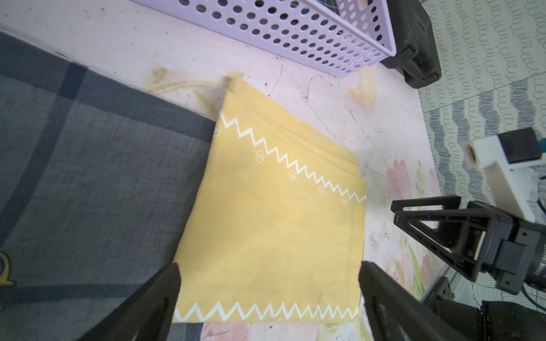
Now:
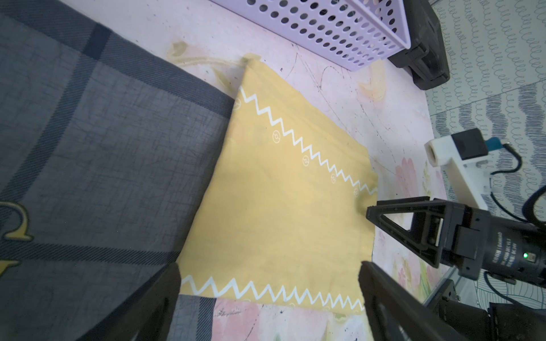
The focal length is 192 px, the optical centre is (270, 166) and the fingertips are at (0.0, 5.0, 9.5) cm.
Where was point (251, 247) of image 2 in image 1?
[236, 269]
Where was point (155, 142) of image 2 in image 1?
[135, 175]
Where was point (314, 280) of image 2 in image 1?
[302, 294]
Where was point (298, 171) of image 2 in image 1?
[284, 187]
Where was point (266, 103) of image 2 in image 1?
[248, 124]
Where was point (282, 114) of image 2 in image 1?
[265, 133]
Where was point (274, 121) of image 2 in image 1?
[257, 141]
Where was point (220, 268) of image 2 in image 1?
[204, 293]
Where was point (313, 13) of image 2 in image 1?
[294, 28]
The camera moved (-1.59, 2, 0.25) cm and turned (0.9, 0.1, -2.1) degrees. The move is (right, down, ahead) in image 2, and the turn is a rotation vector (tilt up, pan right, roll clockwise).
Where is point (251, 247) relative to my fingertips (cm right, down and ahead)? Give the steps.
In image 1: (236, 269)
Lens distortion: small, but non-square pixels can throw off triangulation
Estimated depth ≈ 15.8 cm
Right of the camera ≈ -1.5 cm
Down from the camera ≈ 6.3 cm
Offset = (right, down, depth) − fingertips = (-1.5, 6.3, 15.8) − (0.0, 5.0, 9.5) = (-1.5, 1.3, 6.3) cm
Between the fingers? no
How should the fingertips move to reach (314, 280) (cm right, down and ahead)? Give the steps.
In image 1: (302, 294)
Lens distortion: small
Corrected for the turn = (302, 294) rotated by (-0.9, -0.1, 2.1) degrees = (297, 299)
Parallax in y = 299 − 280 = 19 px
Pixels from centre = 299 − 166 = 133 px
Depth = (focal length × move down − pixels from centre × move ahead) / parallax = (192 × 2 − 133 × 0.25) / 19 = (384 − 33.25) / 19 = 350.75 / 19 = 18.5 cm
Right of the camera ≈ 4.3 cm
Down from the camera ≈ 10.4 cm
Offset = (right, down, depth) − fingertips = (4.3, 10.4, 18.5) − (0.0, 5.0, 9.5) = (4.3, 5.4, 9.0) cm
Between the fingers? no
